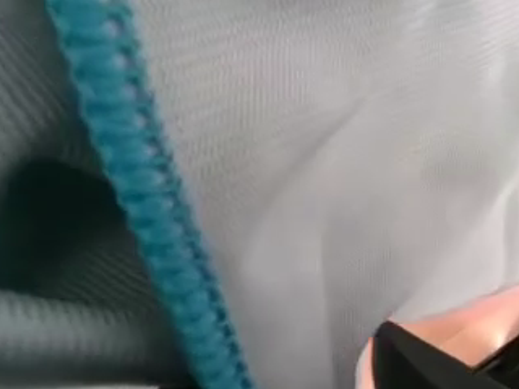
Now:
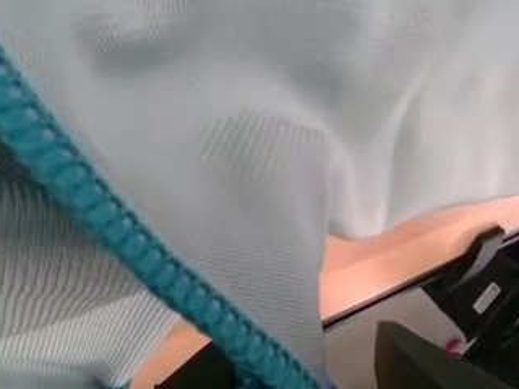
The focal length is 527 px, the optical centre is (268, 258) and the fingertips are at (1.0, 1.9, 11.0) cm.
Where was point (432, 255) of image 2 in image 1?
[495, 337]
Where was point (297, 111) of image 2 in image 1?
[423, 197]
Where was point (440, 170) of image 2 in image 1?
out of view
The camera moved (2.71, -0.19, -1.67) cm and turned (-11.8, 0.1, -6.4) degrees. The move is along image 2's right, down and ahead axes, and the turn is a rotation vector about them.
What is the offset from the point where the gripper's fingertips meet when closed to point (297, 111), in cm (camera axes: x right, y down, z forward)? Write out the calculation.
Same point in image 1: (423, 197)
Lens distortion: small
Corrected for the turn = (423, 197) rotated by (11.8, -0.1, 6.4) degrees = (441, 102)
Parallax in x = 441 - 297 = 144 px
Pixels from centre = 441 - 268 = 173 px
Depth = (focal length * move right - pixels from centre * move ahead) / parallax = (527 * 2.71 - 173 * (-1.67)) / 144 = (1428.17 - (-288.91)) / 144 = 1717.08 / 144 = 11.9 cm
Right of the camera = (x - centre x) * depth / focal length = (297 - 268) * 11.9 / 527 = 0.7 cm
Down from the camera = (y - centre y) * depth / focal length = (111 - 258) * 11.9 / 527 = -3.3 cm
Offset = (right, down, depth) - fingertips = (0.7, -3.3, 11.9) - (1.0, 1.9, 11.0) = (-0.3, -5.2, 0.9) cm
Would the fingertips close on that exact spot? no
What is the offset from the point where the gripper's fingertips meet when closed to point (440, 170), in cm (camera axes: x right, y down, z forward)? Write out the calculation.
Same point in image 1: out of view, so can't triangulate
Depth by eye ≈ 14.9 cm
Right of the camera = (x - centre x) * depth / focal length = (440 - 268) * 14.9 / 527 = 4.9 cm
Down from the camera = (y - centre y) * depth / focal length = (170 - 258) * 14.9 / 527 = -2.5 cm
Offset = (right, down, depth) - fingertips = (4.9, -2.5, 14.9) - (1.0, 1.9, 11.0) = (3.9, -4.4, 3.9) cm
Would the fingertips close on that exact spot? no
